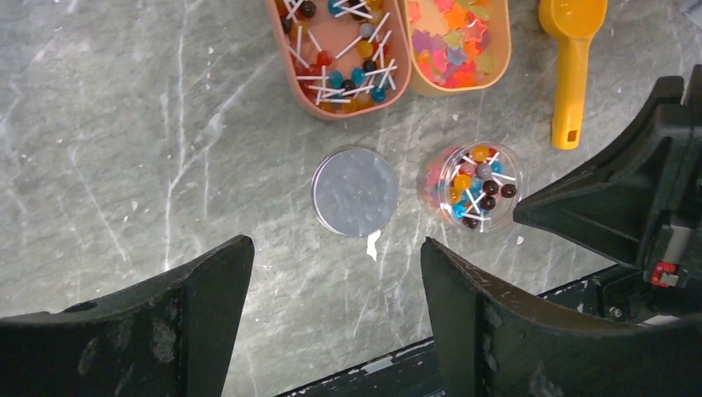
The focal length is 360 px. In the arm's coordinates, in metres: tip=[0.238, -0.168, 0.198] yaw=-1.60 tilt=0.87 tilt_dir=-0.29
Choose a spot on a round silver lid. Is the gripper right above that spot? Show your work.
Round silver lid: at (354, 181)
Going straight down, the gripper lands at: (284, 207)
Error right in the image ≈ 0.063 m
Error up in the image ≈ 0.025 m
Image right, in the arm's axes = (cos(yaw), sin(yaw)) = (cos(-1.60), sin(-1.60)) = (-0.029, -1.000)
Image up, in the arm's axes = (-sin(yaw), cos(yaw)) = (1.000, -0.029)
Move = error right · image right + error up · image up = 0.063 · (-0.029, -1.000) + 0.025 · (1.000, -0.029) = (0.023, -0.064) m
New position = tip + move = (0.238, -0.168) + (0.023, -0.064) = (0.261, -0.232) m
Length of the move = √(0.023² + (-0.064)²) = 0.068 m
Lined up (within 0.02 m)? 0.068 ≥ 0.02, so no
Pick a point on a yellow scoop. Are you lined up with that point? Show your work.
Yellow scoop: at (571, 18)
Going straight down, the gripper lands at: (284, 207)
Error right in the image ≈ 0.273 m
Error up in the image ≈ 0.186 m
Image right, in the arm's axes = (cos(yaw), sin(yaw)) = (cos(-1.60), sin(-1.60)) = (-0.029, -1.000)
Image up, in the arm's axes = (-sin(yaw), cos(yaw)) = (1.000, -0.029)
Move = error right · image right + error up · image up = 0.273 · (-0.029, -1.000) + 0.186 · (1.000, -0.029) = (0.178, -0.278) m
New position = tip + move = (0.238, -0.168) + (0.178, -0.278) = (0.416, -0.446) m
Length of the move = √(0.178² + (-0.278)²) = 0.330 m
Lined up (within 0.02 m)? 0.330 ≥ 0.02, so no
